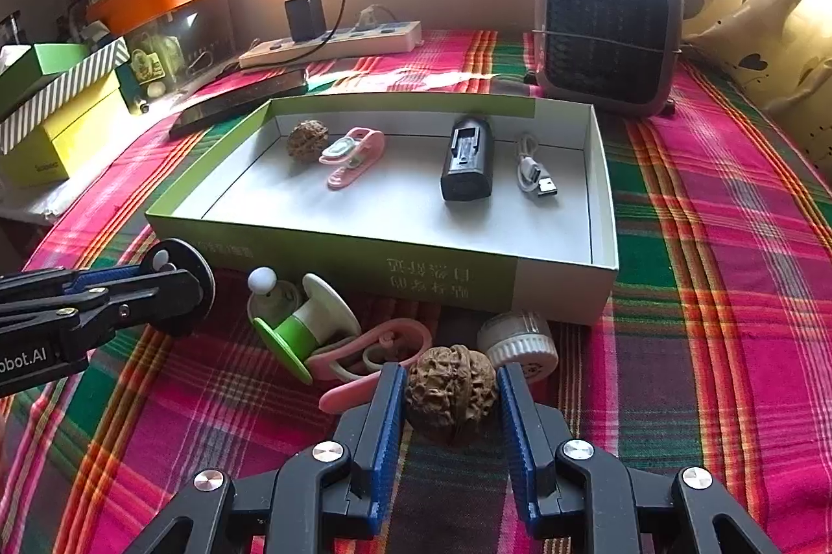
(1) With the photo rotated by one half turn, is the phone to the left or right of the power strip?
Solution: right
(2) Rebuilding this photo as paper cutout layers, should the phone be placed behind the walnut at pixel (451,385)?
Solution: yes
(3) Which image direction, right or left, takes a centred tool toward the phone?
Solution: left
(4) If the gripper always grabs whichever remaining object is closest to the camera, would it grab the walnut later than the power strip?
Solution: no
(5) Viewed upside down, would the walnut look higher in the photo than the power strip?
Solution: yes
